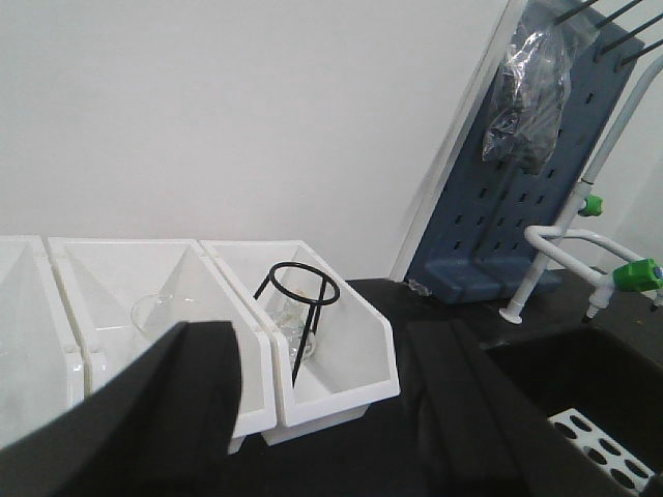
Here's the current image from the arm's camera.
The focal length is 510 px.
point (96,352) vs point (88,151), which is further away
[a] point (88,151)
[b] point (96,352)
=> a
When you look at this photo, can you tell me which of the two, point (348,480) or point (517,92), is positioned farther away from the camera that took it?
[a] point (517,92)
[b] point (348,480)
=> a
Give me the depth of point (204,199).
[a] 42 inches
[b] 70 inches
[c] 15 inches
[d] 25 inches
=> d
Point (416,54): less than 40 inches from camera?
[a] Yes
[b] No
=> a
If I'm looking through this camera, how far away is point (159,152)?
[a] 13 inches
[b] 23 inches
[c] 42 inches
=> b
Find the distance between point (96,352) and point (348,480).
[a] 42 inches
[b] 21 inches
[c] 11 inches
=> c
